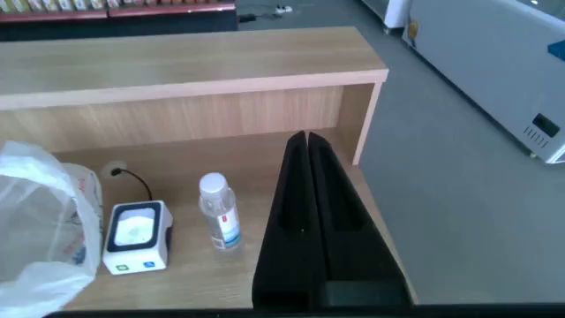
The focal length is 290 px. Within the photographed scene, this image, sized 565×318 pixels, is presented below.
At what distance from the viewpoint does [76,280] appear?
430 millimetres

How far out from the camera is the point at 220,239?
52.5 centimetres

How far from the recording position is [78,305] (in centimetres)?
47.2

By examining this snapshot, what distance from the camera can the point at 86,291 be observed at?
0.487 metres

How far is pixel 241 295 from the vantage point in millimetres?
496
